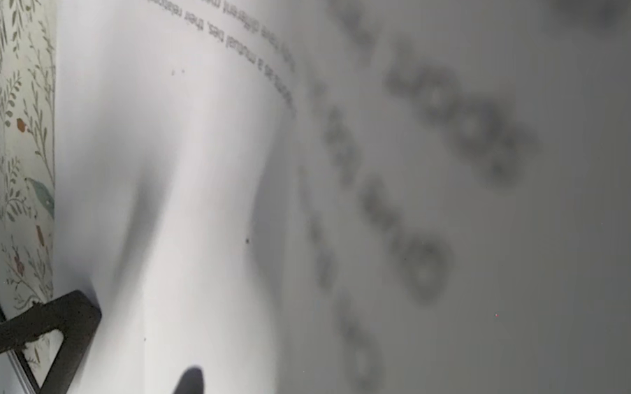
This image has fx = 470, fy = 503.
Point (518, 298) has a depth from the camera of 0.08 m.
The camera is separated from point (103, 376) by 0.20 m.
Point (221, 262) lies at roughly 0.13 m from the camera.
